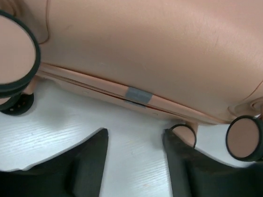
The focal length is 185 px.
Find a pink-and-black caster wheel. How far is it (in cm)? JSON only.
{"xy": [246, 138], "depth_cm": 20.7}
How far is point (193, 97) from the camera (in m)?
0.215
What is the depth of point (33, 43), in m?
0.110
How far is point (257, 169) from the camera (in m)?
0.033
